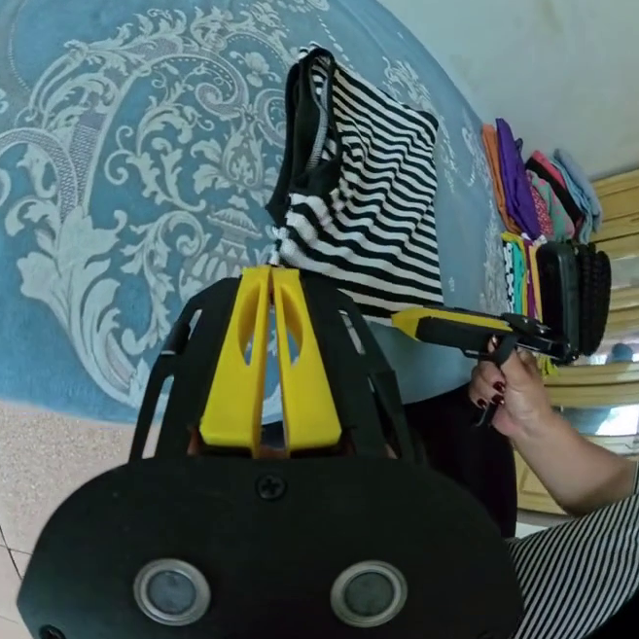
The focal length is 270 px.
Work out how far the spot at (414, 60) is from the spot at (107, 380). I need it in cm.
Roughly 117.0 cm.
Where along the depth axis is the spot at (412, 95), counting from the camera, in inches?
Its depth is about 23.1 in.
